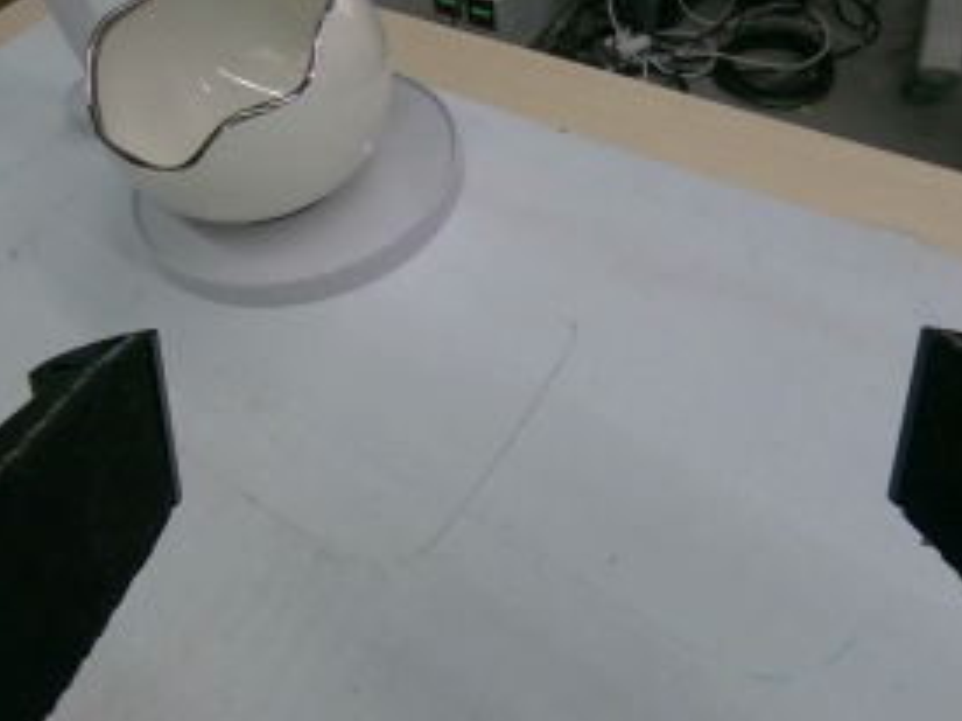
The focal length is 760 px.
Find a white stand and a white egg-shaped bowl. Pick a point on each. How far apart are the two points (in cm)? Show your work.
White stand: at (393, 208), depth ≈ 35.5 cm
White egg-shaped bowl: at (236, 75), depth ≈ 38.3 cm
Difference across the image ≈ 10.9 cm
Depth difference = 38.3 - 35.5 = 2.8 cm
Straight-line distance = √(difference across the image² + depth difference²) = √(10.9² + 2.8²) = 11.3 cm
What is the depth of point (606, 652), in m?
0.24
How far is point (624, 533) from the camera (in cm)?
26.0
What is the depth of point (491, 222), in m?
0.36
